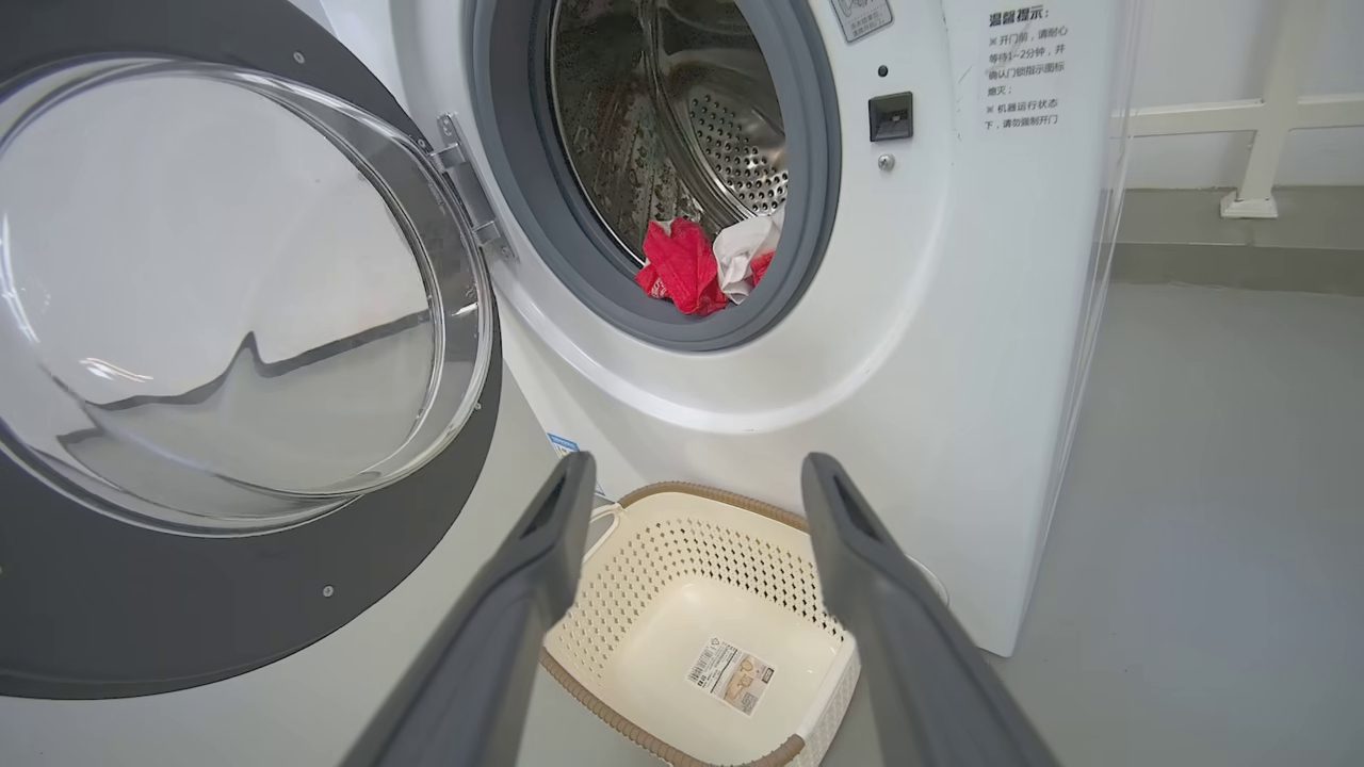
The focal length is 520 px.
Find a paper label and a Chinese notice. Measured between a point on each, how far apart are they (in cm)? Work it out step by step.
Paper label: at (731, 674), depth ≈ 54.5 cm
Chinese notice: at (1025, 41), depth ≈ 20.9 cm
Difference across the image ≈ 42.9 cm
Depth difference = 54.5 - 20.9 = 33.6 cm
Straight-line distance = sqrt(difference across the image^2 + depth difference^2) = sqrt(42.9^2 + 33.6^2) = 54.5 cm
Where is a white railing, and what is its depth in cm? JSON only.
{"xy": [1210, 115], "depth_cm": 81.7}
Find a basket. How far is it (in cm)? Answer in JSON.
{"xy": [698, 648], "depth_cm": 58.0}
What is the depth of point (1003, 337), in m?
0.289
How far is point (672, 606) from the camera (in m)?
0.633
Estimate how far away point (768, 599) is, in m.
0.590
